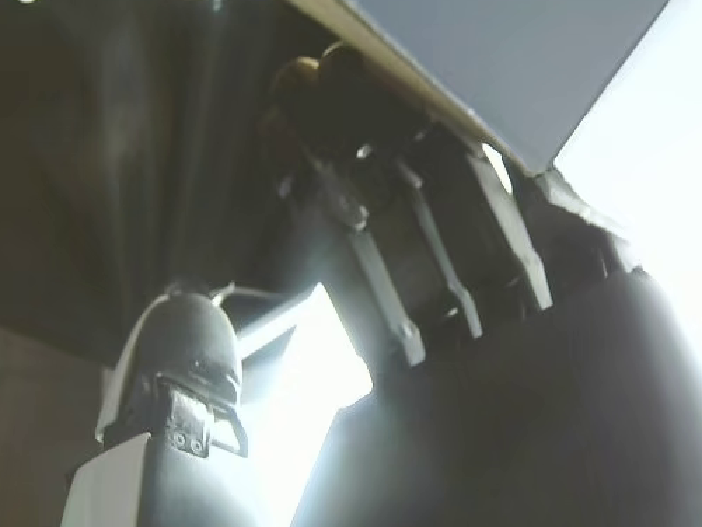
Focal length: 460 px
- What is the depth value of pixel (25, 244) (cm)?
- 84.2 centimetres
- How much distance separates the camera from pixel (188, 147) (cm)?
- 78.6 centimetres
- If you measured straight from pixel (168, 133) to pixel (161, 74) with a ruler, what would you get (cm)?
- 8.7 centimetres
- What's the distance to pixel (168, 133) from the camera position (cm)?
- 77.6 centimetres
